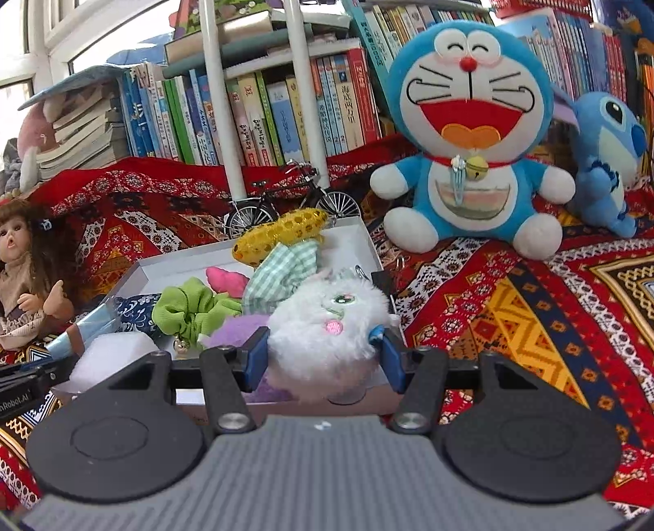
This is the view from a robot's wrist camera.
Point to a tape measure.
No tape measure in view
